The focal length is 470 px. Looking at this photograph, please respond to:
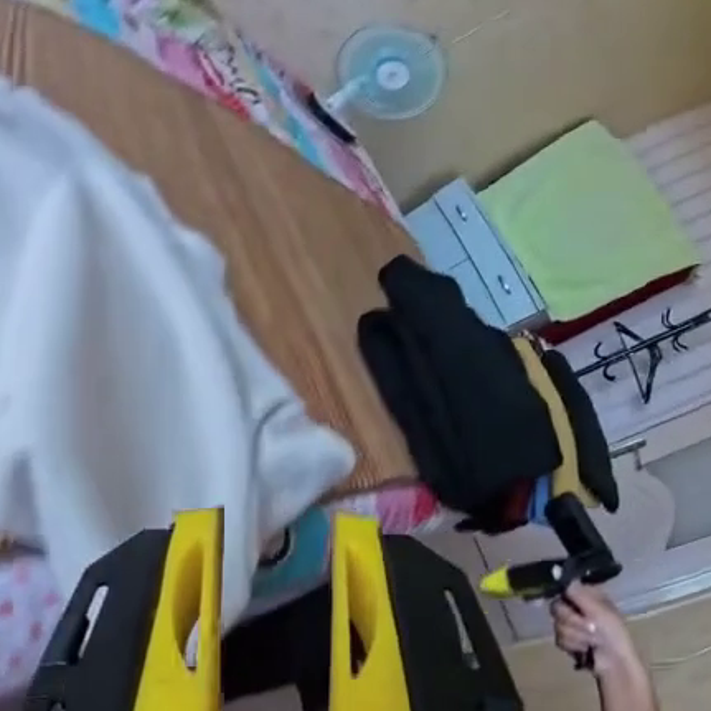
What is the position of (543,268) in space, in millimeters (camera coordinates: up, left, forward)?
(456, -889, 2217)

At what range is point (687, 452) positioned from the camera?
1.918 metres

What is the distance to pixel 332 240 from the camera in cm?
85.1

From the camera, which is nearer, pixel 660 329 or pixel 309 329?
pixel 309 329

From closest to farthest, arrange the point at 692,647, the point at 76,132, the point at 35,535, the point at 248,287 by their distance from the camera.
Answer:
the point at 35,535, the point at 76,132, the point at 248,287, the point at 692,647

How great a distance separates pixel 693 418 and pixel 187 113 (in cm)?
226.7

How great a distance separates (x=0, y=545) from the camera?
15.7 centimetres

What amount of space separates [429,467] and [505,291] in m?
1.682

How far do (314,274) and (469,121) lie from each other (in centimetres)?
177.9

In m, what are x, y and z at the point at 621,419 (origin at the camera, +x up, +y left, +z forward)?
(-0.222, -1.293, 2.107)

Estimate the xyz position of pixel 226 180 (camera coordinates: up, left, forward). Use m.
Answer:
(0.253, 0.168, 0.640)

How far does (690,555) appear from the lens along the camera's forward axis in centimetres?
183.0

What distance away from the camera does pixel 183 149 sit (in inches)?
23.20

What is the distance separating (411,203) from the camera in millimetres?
2463

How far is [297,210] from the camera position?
0.801m

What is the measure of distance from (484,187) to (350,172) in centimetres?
147.5

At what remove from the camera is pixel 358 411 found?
578 millimetres

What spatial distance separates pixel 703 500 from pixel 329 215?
2.122 meters

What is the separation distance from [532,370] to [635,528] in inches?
69.79

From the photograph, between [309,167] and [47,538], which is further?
[309,167]

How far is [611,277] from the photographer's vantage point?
2063mm

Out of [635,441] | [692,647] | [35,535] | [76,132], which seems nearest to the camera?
[35,535]
